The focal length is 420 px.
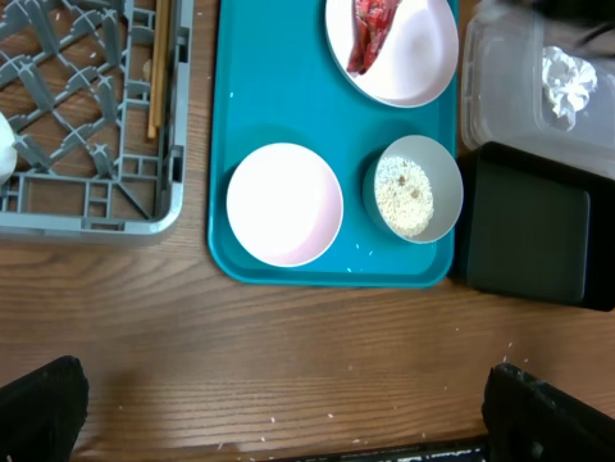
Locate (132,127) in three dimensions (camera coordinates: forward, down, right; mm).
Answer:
(392, -99, -168)

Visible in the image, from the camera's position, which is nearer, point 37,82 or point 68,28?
point 37,82

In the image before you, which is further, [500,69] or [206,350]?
[500,69]

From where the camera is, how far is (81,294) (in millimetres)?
374

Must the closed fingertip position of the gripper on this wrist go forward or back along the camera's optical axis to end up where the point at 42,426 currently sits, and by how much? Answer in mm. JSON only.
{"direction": "back", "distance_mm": 19}

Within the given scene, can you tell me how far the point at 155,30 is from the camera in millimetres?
394

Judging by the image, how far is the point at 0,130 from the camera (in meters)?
0.294

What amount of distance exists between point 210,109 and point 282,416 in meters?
0.333

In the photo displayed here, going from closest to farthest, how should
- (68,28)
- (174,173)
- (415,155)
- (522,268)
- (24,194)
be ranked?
(174,173) → (24,194) → (68,28) → (415,155) → (522,268)

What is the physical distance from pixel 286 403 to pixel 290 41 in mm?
398

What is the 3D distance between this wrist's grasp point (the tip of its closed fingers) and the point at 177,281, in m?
0.338

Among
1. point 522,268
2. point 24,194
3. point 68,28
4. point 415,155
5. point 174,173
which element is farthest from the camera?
point 522,268

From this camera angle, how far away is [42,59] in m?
0.365

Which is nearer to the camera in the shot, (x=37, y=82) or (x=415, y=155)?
(x=37, y=82)

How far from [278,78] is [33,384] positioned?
1.419 ft

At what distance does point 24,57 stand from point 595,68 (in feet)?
2.486

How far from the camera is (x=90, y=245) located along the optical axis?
380 millimetres

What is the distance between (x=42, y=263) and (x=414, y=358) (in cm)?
41.7

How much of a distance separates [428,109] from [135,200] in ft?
1.221

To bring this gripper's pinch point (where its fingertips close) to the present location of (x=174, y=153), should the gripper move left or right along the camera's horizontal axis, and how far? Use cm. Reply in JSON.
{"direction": "left", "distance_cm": 9.6}

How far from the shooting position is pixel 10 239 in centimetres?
34.9

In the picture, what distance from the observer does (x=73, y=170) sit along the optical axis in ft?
1.221

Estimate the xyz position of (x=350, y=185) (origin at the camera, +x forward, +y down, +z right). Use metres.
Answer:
(0.487, -0.053, 0.049)

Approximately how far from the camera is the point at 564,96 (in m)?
0.589

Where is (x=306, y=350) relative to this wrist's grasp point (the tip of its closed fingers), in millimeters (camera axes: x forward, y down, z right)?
(364, 98, 5)

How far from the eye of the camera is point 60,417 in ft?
0.270

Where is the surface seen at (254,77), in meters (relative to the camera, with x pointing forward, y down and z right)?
(0.448, -0.166, -0.058)
